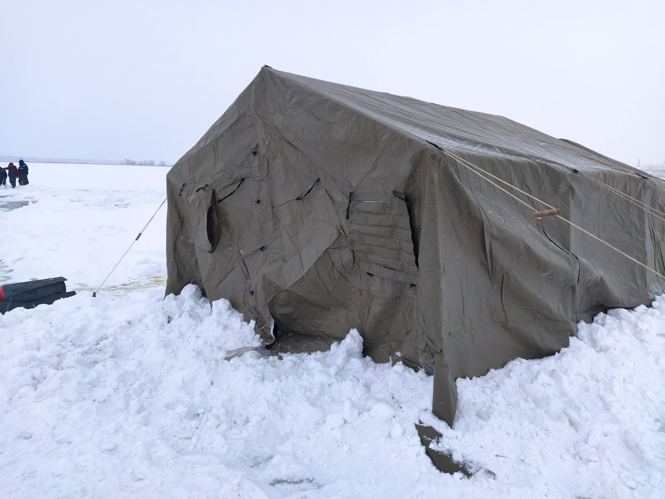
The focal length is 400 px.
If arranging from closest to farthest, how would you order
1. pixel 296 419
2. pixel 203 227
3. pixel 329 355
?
pixel 296 419, pixel 329 355, pixel 203 227

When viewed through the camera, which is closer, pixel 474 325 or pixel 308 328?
pixel 474 325

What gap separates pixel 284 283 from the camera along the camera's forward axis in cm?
377

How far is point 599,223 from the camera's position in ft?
13.9

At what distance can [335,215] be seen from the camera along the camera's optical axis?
3.47m

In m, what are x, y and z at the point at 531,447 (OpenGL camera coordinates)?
(1.27, -1.26, -2.54)

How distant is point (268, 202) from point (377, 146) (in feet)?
4.45

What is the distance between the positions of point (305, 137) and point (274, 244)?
3.56 feet

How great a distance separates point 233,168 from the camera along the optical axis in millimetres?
4156

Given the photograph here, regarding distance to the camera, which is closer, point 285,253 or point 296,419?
point 296,419

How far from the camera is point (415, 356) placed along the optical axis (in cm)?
317

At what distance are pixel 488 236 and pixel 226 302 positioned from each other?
8.92 feet

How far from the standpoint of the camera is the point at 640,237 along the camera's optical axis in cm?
467

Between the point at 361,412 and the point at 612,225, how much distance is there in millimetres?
3568

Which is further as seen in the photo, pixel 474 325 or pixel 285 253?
pixel 285 253

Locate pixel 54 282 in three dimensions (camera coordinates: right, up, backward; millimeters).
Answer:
(-3601, -434, -5160)

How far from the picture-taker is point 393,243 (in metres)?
3.09

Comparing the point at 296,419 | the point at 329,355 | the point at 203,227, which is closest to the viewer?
the point at 296,419

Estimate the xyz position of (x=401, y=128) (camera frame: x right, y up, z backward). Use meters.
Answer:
(0.55, 0.96, -3.16)

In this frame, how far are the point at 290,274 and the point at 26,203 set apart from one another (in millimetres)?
14974

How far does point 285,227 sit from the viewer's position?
151 inches

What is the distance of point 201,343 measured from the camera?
377 centimetres

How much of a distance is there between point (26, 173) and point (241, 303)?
21792 millimetres
